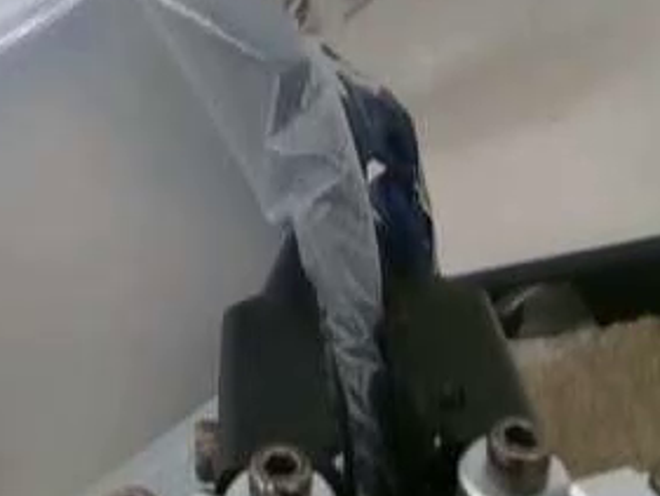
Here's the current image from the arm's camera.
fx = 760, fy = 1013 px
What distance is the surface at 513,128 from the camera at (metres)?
0.444m.

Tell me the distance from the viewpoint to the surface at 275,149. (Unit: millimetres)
115mm.

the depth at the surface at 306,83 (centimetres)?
11.4cm.

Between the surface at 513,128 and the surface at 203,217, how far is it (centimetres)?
33.0cm.

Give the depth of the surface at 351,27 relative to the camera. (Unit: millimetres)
361mm.

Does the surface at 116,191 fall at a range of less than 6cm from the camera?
No.

